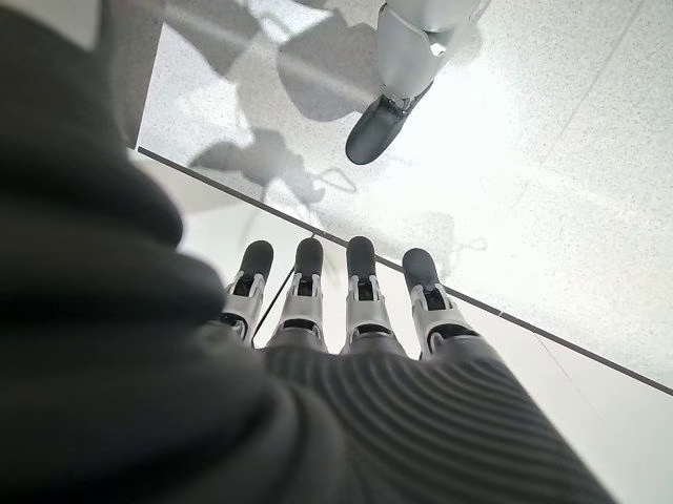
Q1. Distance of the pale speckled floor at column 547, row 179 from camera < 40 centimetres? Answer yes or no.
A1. No

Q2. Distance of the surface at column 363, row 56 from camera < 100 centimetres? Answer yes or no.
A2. Yes

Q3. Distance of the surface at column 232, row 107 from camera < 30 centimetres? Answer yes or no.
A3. No

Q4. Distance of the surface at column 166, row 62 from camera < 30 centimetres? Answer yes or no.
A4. No

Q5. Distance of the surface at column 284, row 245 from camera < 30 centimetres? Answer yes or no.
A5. No

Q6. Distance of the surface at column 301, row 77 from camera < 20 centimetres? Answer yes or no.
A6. No

